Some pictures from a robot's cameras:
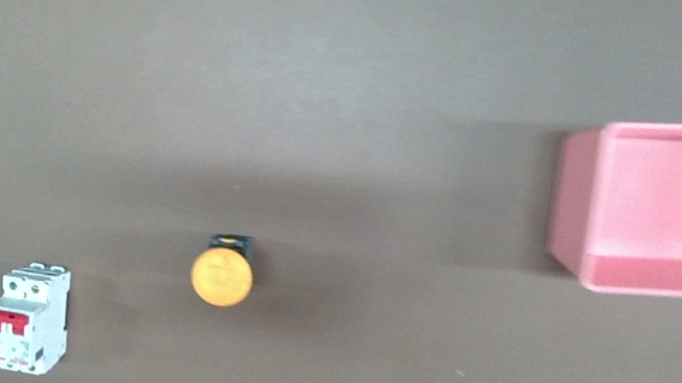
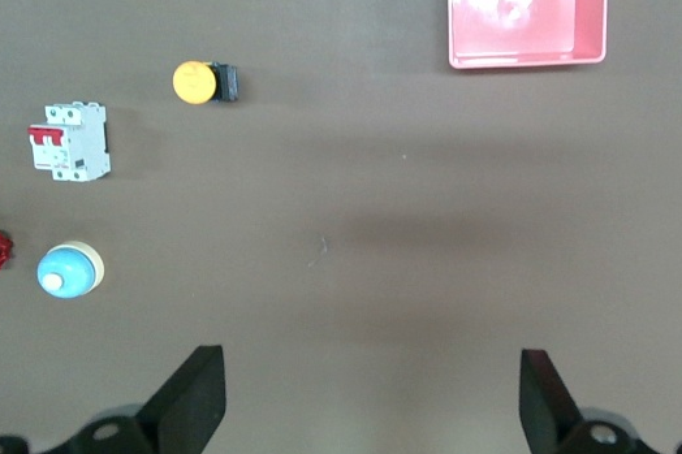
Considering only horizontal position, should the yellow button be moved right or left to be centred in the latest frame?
Right.
